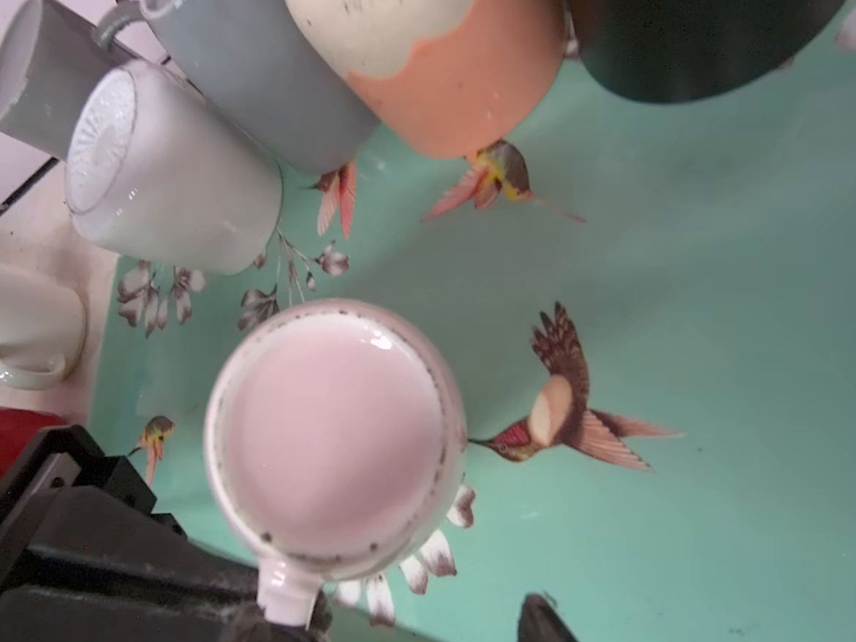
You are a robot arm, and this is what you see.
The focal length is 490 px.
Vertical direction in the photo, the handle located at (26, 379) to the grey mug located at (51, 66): up.
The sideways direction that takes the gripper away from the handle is right.
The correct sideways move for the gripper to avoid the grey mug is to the right.
